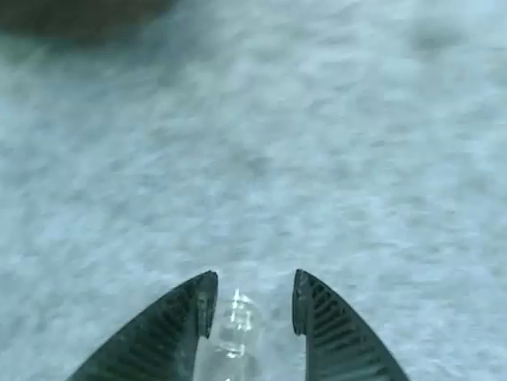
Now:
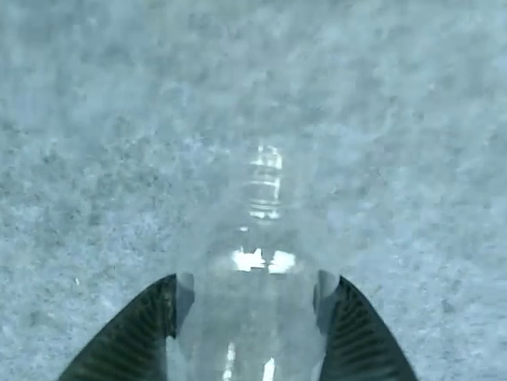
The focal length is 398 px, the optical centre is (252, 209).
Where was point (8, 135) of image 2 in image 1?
out of view
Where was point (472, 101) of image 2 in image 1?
[369, 251]
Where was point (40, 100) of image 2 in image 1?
[10, 223]
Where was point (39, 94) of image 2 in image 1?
[10, 218]
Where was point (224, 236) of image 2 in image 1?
hidden
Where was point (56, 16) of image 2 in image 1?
[34, 160]
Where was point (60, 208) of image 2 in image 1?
[15, 313]
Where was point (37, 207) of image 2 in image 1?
out of view
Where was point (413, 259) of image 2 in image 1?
hidden
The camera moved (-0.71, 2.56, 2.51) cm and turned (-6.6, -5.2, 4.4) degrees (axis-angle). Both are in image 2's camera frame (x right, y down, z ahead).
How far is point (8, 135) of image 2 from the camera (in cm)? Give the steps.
Match in image 1: out of view, so can't triangulate
Depth by eye ≈ 11.7 cm
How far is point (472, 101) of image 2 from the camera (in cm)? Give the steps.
Match in image 1: (369, 251)
Lens distortion: small
Corrected for the turn = (369, 251) rotated by (6.6, 5.2, -4.4) degrees = (410, 195)
Parallax in y = 195 − 101 = 94 px
Pixels from centre = 195 − 209 = -14 px
Depth = (focal length × move down − pixels from centre × move ahead) / parallax = (398 × 2.56 − (-14) × 2.51) / 94 = (1018.88 − (-35.14)) / 94 = 1054.02 / 94 = 11.2 cm
